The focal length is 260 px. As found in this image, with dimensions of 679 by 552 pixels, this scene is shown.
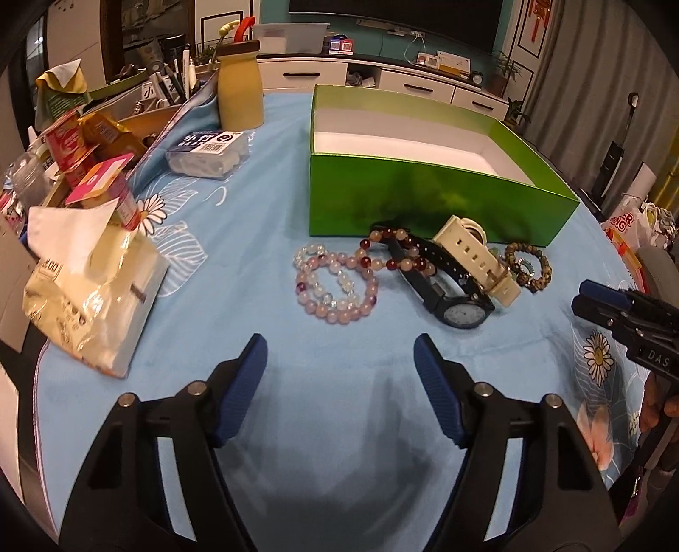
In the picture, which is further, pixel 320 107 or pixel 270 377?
pixel 320 107

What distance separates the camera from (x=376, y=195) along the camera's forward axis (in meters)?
0.176

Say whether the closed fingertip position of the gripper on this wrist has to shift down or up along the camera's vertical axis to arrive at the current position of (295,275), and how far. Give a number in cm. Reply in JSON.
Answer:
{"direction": "up", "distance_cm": 3.1}

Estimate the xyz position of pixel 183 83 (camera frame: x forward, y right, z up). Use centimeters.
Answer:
(26.1, -23.2, 27.7)

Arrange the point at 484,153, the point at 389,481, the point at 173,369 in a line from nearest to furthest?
the point at 389,481
the point at 173,369
the point at 484,153

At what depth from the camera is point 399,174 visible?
6.42 inches

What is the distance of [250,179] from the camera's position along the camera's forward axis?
0.246 meters

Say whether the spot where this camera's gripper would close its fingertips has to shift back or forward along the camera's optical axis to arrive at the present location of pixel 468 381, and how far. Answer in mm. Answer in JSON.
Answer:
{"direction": "back", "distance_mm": 53}

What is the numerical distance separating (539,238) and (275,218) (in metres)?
0.273

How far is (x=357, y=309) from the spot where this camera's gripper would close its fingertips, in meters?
0.040

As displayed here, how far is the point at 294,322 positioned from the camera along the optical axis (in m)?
0.160

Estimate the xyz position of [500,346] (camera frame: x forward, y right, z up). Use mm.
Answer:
(160, 119, -57)

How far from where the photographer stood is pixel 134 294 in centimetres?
12.7

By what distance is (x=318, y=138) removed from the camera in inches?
12.23

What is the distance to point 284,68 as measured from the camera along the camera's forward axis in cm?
129.0

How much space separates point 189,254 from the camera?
0.182 metres

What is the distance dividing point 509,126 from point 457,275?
107.21 inches

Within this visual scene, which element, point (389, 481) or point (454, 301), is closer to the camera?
point (389, 481)

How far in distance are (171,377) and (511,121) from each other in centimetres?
293.4

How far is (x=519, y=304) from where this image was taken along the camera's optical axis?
185 mm

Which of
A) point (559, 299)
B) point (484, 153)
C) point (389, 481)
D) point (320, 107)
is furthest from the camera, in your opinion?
point (484, 153)

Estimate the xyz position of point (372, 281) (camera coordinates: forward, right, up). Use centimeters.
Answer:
(18.0, 2.3, -0.9)

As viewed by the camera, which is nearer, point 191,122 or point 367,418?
point 367,418

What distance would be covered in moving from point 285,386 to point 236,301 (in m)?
0.065

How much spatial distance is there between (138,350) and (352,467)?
0.496 ft

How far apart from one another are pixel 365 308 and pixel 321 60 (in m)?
1.768

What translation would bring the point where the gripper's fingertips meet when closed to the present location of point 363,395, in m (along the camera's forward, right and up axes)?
(0.005, 0.014, -0.037)
